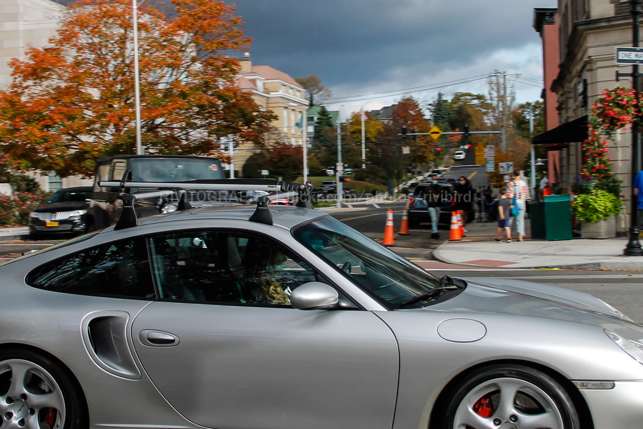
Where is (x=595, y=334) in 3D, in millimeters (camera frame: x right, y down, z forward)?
(1287, 563, 3813)

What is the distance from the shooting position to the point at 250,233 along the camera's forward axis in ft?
13.9

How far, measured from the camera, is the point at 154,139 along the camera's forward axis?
3150cm

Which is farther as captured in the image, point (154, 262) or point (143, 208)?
point (143, 208)

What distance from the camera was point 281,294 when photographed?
161 inches

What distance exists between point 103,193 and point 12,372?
11.1 meters

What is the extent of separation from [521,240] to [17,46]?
51620mm

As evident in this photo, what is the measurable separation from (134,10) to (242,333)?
26.8 m

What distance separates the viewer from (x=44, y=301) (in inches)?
167

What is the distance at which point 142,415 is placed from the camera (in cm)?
404

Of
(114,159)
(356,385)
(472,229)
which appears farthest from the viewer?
(472,229)

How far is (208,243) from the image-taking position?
167 inches

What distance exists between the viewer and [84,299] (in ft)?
13.9

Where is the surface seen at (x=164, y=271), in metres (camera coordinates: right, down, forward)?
(-0.83, 0.30, 4.26)

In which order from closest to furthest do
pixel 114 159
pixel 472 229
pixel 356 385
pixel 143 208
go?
pixel 356 385 → pixel 143 208 → pixel 114 159 → pixel 472 229

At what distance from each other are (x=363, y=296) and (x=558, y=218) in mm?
16681

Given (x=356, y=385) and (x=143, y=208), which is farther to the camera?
(x=143, y=208)

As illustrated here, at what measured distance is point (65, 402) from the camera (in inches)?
161

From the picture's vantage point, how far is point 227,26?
3166 centimetres

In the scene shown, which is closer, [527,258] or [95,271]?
[95,271]

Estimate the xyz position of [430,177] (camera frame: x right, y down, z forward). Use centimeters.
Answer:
(667, -225, 4948)

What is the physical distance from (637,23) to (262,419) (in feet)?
47.5

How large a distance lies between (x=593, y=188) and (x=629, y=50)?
173 inches
